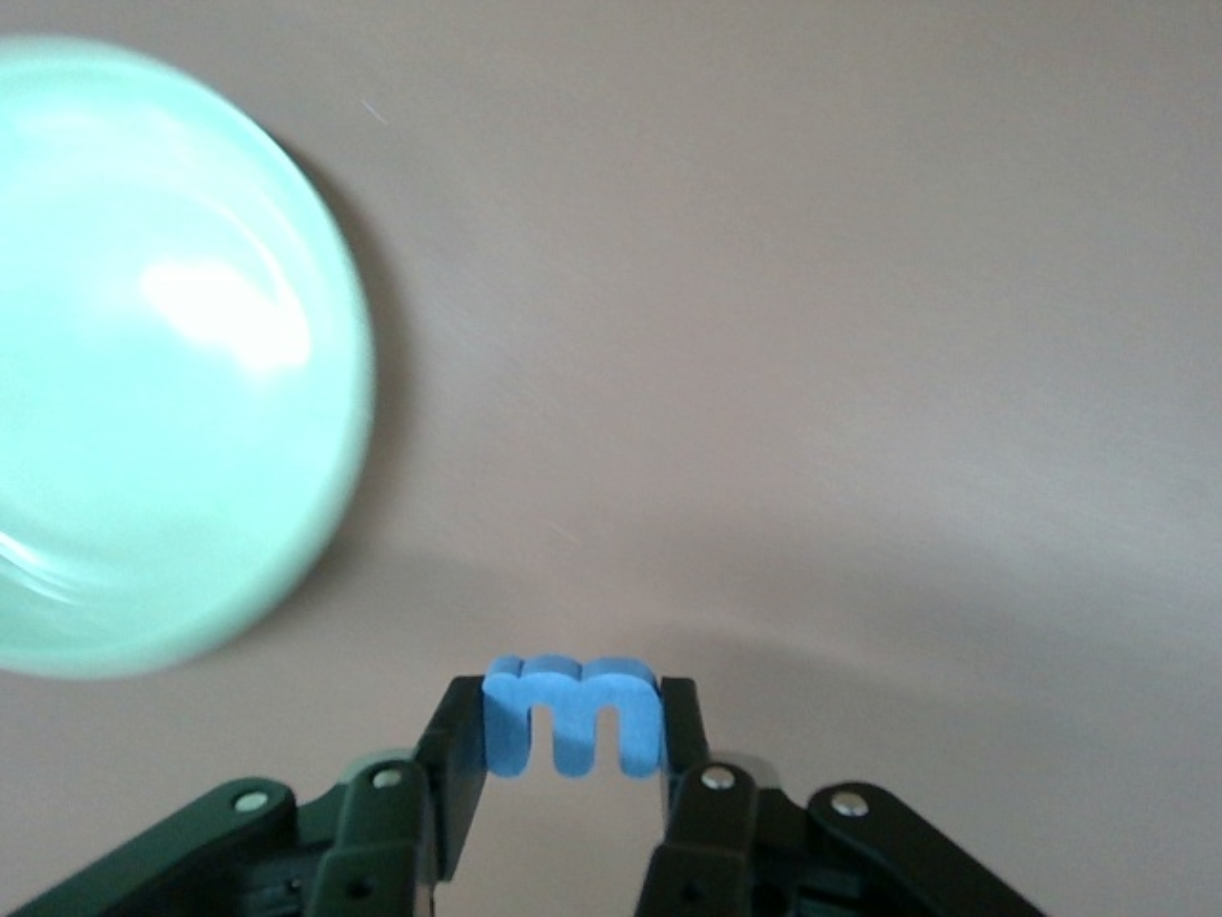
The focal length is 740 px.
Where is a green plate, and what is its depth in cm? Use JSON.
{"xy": [188, 354], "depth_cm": 25.5}
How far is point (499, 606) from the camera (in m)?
0.258
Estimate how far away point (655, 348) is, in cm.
25.4
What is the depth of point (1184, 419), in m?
0.250
